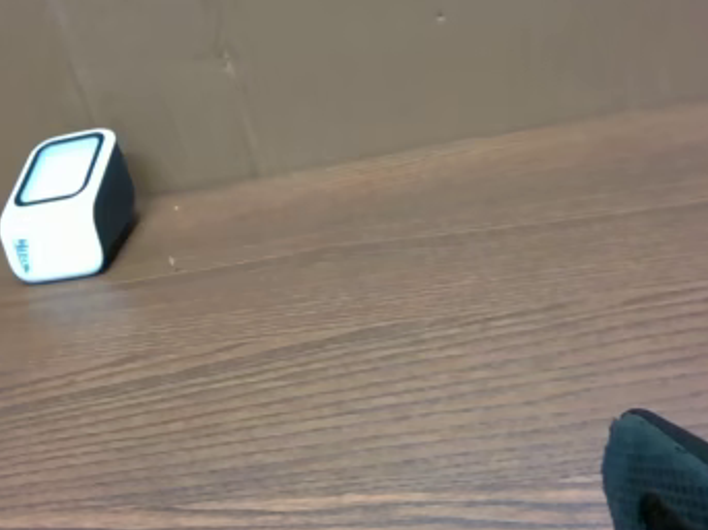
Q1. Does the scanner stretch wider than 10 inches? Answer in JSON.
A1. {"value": false}

